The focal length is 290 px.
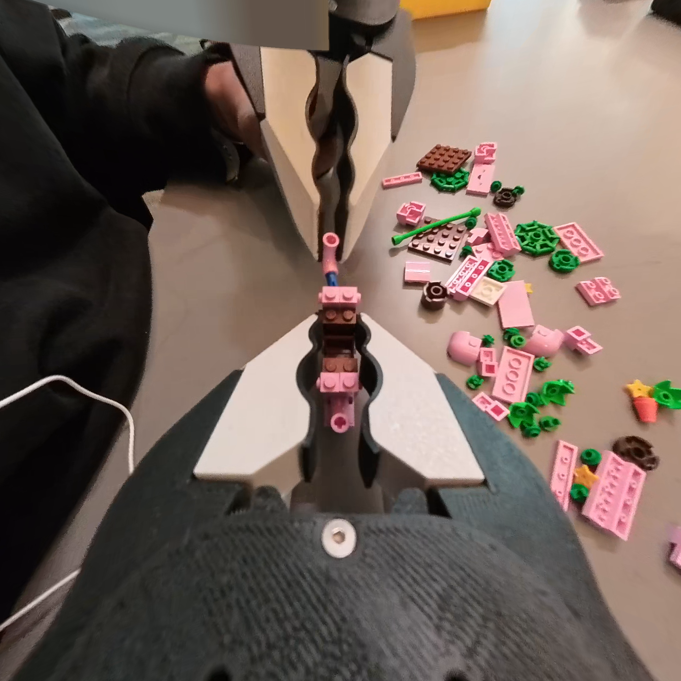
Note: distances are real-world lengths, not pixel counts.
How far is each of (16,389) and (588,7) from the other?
0.614m

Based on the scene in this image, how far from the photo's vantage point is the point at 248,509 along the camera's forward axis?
6.4cm

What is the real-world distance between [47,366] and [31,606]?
110 mm

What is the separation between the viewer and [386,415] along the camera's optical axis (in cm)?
7.8

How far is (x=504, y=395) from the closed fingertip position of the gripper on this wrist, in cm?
9.9

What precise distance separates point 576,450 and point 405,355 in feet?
0.363

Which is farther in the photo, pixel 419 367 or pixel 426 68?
pixel 426 68

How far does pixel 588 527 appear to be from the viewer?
129mm

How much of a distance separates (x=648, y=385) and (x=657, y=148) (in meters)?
0.206

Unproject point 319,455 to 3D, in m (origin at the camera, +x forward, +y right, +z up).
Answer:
(0.154, -0.011, -0.062)

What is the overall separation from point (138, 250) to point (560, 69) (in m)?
0.424

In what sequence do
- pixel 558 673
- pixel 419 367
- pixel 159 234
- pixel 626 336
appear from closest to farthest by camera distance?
pixel 558 673 < pixel 419 367 < pixel 626 336 < pixel 159 234

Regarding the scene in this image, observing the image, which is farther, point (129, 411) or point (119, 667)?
point (129, 411)

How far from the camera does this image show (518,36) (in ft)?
1.032

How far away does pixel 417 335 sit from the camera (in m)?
0.178

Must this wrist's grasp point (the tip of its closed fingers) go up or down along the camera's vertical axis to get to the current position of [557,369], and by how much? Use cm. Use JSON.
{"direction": "down", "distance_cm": 3.1}

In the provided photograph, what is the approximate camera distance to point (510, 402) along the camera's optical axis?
0.502 feet

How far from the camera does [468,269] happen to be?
7.43 inches

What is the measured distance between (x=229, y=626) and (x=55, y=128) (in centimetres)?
37.9

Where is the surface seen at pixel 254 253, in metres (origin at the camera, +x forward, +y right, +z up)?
(0.221, -0.066, 0.067)

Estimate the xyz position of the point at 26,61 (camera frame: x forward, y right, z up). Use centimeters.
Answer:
(20.2, -22.2, 19.7)

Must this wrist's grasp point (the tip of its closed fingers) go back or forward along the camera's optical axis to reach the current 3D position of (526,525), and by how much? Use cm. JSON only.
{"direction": "back", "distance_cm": 9.7}

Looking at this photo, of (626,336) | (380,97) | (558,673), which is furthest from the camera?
(626,336)

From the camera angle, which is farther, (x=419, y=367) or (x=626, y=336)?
(x=626, y=336)

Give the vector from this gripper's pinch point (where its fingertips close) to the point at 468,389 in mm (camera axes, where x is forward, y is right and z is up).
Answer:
(8, 72, -42)

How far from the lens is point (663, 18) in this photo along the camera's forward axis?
0.298 m

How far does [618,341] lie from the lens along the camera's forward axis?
0.163 meters
